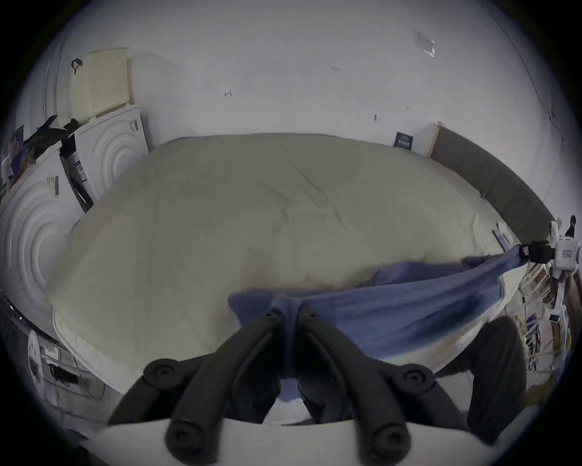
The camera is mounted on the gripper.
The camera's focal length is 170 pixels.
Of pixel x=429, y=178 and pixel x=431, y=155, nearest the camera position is pixel x=429, y=178.
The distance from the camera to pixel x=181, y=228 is 0.307 m.
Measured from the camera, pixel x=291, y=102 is 0.859 m away.
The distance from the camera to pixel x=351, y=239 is 0.316 m.
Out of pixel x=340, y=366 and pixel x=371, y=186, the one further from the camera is pixel x=371, y=186.
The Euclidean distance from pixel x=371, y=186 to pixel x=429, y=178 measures 0.469 m.
